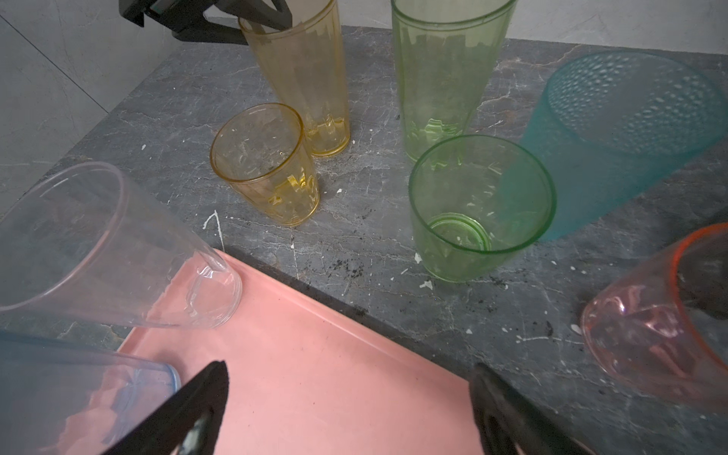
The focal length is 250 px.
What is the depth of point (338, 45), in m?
0.223
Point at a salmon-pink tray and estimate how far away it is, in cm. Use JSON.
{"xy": [332, 391], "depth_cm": 20.2}
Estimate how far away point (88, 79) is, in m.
0.485
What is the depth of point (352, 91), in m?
0.360
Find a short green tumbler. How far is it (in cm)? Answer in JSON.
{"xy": [471, 228], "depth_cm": 23.9}
